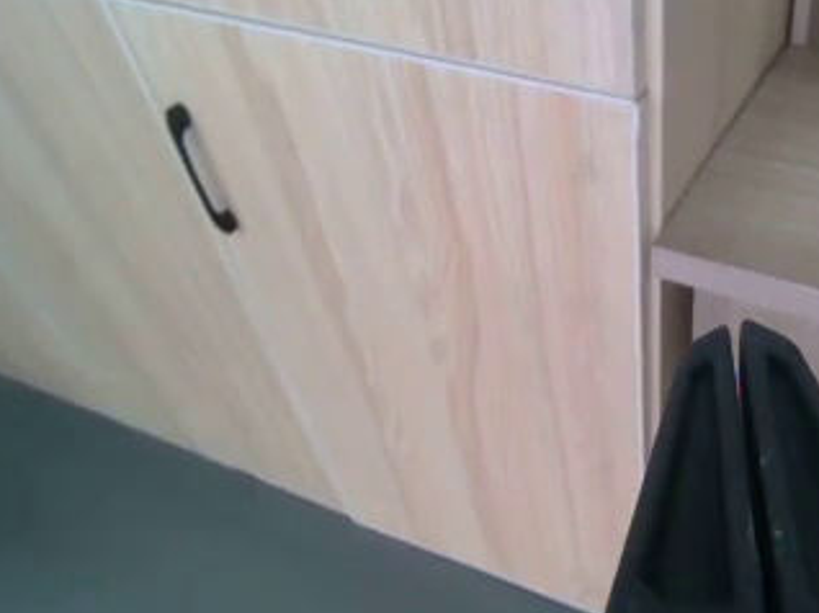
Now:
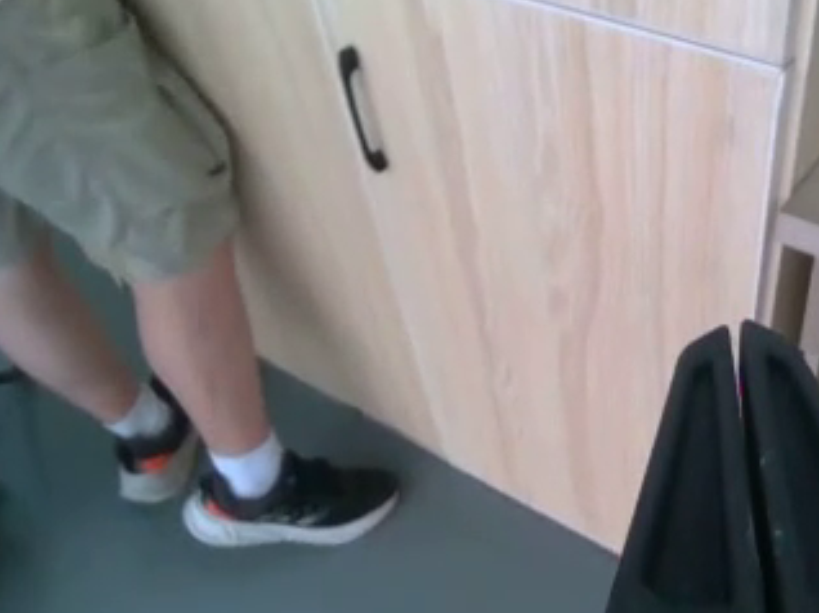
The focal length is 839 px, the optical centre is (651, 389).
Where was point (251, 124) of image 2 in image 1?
[84, 191]
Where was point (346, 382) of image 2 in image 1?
[234, 449]
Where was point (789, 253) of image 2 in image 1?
[668, 287]
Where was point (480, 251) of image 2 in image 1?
[350, 305]
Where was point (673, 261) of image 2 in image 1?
[551, 302]
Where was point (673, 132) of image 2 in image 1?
[532, 173]
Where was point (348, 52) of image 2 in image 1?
[177, 110]
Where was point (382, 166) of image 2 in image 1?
[232, 226]
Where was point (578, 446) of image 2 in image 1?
[481, 493]
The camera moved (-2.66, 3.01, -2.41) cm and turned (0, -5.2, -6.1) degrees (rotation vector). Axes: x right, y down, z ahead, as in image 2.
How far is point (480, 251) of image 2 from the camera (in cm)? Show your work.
In image 1: (350, 305)
Lens distortion: small
Corrected for the turn = (350, 305) rotated by (0, 5.2, 6.1) degrees = (444, 281)
Shift in x = 444 − 480 = -36 px
Pixels from centre = 444 − 651 = -207 px
Depth = (focal length × move right − pixels from centre × move ahead) / shift = (839 × (-2.66) − (-207) × (-2.41)) / (-36) = (-2231.74 − 498.87) / (-36) = -2730.61 / (-36) = 75.9 cm
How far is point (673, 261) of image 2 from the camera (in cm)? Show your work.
In image 1: (551, 302)
Lens distortion: small
Corrected for the turn = (551, 302) rotated by (0, 5.2, 6.1) degrees = (637, 296)
Shift in x = 637 − 673 = -36 px
Pixels from centre = 637 − 651 = -14 px
Depth = (focal length × move right − pixels from centre × move ahead) / shift = (839 × (-2.66) − (-14) × (-2.41)) / (-36) = (-2231.74 − 33.74) / (-36) = -2265.48 / (-36) = 62.9 cm
